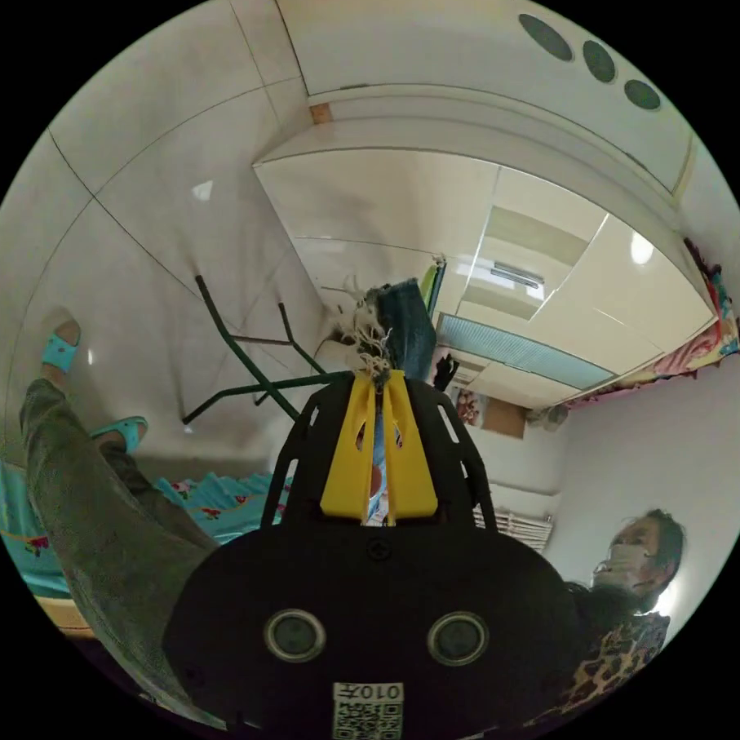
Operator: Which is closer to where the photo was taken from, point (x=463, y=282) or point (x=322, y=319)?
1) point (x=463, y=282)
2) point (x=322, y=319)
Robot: 1)
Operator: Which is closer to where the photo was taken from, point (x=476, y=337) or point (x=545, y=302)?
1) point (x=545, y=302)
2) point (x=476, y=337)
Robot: 1)
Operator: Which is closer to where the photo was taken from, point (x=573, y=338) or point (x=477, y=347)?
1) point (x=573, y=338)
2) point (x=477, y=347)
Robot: 1)
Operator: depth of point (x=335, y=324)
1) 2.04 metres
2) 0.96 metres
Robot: 1)
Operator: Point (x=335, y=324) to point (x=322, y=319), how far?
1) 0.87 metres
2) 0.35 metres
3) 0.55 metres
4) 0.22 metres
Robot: 4)
